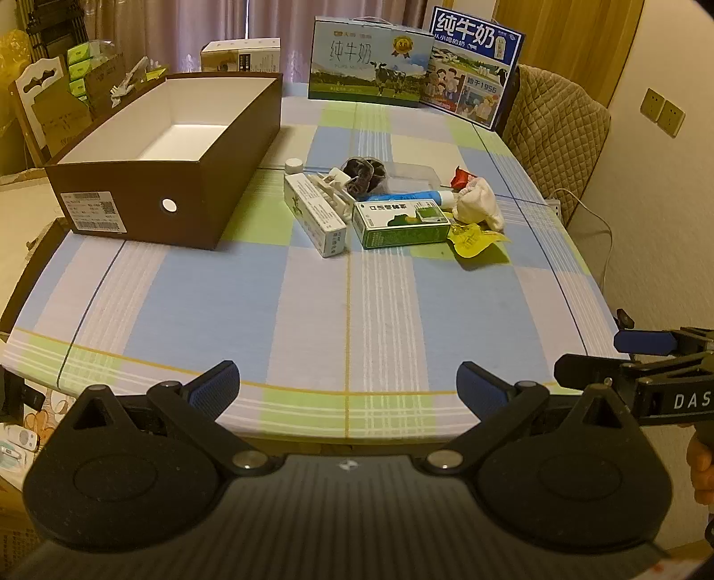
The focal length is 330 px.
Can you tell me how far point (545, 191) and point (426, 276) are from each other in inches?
33.21

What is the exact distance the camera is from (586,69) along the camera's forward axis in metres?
0.663

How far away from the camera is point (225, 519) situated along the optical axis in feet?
0.133

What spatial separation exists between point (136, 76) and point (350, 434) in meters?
1.392

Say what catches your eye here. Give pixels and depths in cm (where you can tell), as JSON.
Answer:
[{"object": "yellow packet", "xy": [471, 239], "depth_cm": 40.1}, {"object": "white carton", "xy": [315, 214], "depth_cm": 36.6}, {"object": "brown open-topped box", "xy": [188, 179], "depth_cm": 28.7}, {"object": "white sock", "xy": [478, 205], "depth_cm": 41.2}, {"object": "red packet", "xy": [462, 176]}, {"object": "quilted chair", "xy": [558, 130], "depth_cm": 78.7}]

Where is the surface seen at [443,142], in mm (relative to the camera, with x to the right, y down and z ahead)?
(193, -289, 629)

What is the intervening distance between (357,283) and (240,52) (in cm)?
59.6

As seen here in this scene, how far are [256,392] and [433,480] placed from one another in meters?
0.238

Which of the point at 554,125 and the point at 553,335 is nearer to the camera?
the point at 553,335

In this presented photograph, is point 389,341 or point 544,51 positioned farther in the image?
point 544,51

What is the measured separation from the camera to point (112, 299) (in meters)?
0.297

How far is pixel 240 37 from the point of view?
1.232 m

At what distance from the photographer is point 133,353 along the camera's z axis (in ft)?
0.865

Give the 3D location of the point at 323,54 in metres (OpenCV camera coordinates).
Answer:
(-0.058, -0.505, 0.611)

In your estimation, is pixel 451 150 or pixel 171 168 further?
pixel 451 150

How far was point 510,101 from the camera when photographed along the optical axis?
0.731 metres

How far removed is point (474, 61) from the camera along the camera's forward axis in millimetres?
626

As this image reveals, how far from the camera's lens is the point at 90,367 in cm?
24.2
